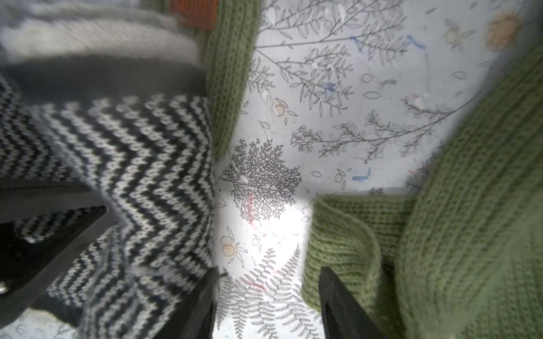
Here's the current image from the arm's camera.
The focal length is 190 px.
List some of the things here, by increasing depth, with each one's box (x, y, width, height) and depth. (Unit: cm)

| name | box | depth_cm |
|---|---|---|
| black white knitted garment | [0, 17, 214, 321] | 7.7 |
| green knitted garment | [142, 0, 119, 160] | 13.2 |

